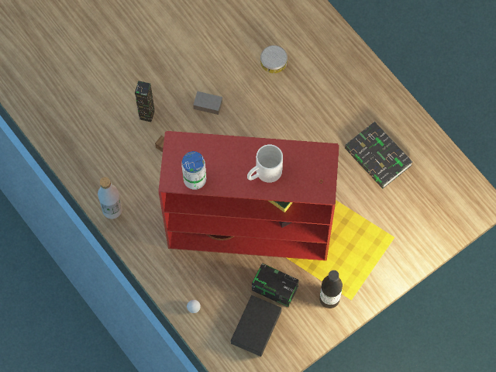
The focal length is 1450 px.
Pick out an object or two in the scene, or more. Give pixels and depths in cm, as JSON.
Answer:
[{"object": "block", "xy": [208, 102], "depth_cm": 448.4}, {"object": "bottle", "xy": [331, 290], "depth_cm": 413.3}]

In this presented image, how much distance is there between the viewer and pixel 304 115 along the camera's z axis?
14.764 ft

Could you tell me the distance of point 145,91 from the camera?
169.74 inches

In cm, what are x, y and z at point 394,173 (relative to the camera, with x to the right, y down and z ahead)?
(44.4, -3.9, 439.9)

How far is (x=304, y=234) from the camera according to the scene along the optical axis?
418.5 centimetres

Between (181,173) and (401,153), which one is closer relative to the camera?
(181,173)

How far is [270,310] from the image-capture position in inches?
166.69

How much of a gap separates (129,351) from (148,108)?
3.196 ft

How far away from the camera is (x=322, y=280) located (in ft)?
13.65

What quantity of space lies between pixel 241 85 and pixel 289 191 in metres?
0.73

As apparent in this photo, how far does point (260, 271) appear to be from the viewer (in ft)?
13.90

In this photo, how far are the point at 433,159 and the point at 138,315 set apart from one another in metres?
1.06

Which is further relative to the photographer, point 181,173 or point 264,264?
point 264,264

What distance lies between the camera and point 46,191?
410.7cm

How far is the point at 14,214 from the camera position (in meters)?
5.32

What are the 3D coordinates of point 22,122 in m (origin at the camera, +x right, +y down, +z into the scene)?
(-0.696, -0.198, 4.496)

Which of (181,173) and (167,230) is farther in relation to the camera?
(167,230)

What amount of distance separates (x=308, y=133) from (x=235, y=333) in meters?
0.69
